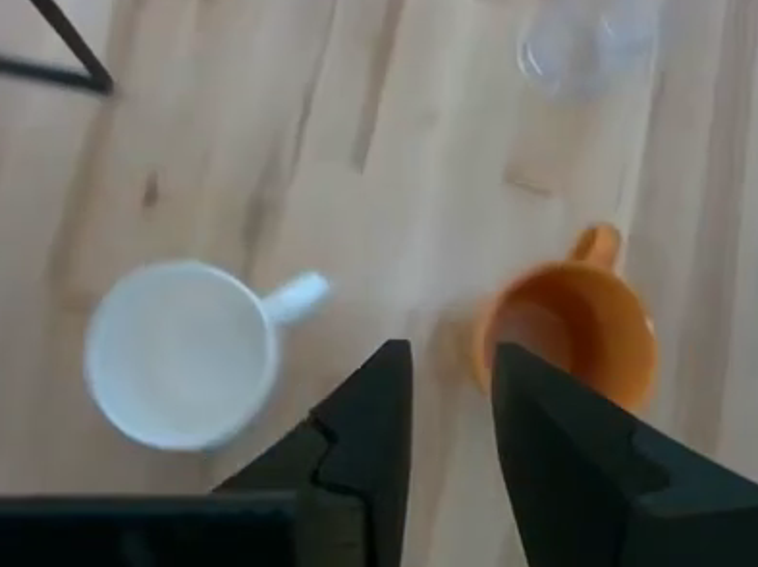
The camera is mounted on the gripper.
Prompt: Would packing the orange mug at (569, 334) away shrink the tally of items left of the gripper in the camera's view?
Response: no

Prompt: A pointer held at the orange mug at (569, 334) should indicate the white mug at (178, 353). Which way in the image does it aim horizontally, right or left?
Response: left

Prompt: Which way should the white mug at (178, 353) slide to reach the farther side edge of the photo, right or left?
Response: right

